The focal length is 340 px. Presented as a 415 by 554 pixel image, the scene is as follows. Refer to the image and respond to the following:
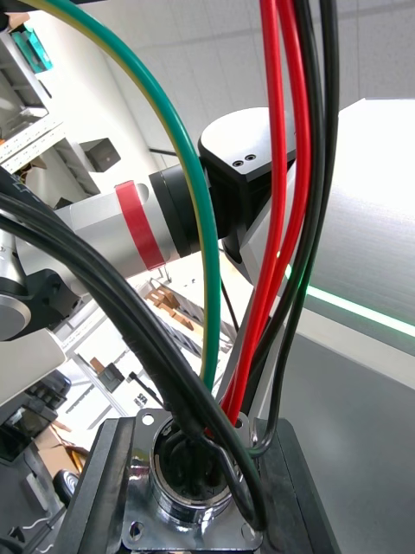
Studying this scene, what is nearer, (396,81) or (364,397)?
(364,397)

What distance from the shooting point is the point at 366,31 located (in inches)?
57.94

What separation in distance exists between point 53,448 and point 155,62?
2.842 m

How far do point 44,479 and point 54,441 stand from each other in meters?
0.254

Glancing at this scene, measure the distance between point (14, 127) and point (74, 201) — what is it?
0.693 metres

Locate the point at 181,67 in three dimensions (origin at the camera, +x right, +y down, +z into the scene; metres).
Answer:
(-0.158, -1.453, 2.351)

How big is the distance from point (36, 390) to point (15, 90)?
2.071 metres

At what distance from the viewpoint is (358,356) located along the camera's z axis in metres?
0.140

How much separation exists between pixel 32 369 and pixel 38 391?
1.101m

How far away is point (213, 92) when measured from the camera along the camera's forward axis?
2.349 m

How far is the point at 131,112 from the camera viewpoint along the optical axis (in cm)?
300.5

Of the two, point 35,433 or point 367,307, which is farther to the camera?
point 35,433

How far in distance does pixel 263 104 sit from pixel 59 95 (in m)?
1.466

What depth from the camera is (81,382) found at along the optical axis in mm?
2695

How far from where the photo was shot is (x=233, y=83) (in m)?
2.193

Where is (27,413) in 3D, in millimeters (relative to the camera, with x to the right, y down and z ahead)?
(-1121, 871, 2123)

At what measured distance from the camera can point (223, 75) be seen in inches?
86.58

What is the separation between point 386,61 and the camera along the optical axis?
150.4 centimetres

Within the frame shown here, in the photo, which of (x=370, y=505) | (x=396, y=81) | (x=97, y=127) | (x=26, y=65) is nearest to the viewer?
(x=370, y=505)

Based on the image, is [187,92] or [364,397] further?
[187,92]

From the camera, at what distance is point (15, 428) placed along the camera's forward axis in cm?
211.0

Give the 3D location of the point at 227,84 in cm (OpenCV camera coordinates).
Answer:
(15.3, -126.5, 222.7)

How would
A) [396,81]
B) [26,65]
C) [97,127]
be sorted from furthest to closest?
1. [97,127]
2. [26,65]
3. [396,81]
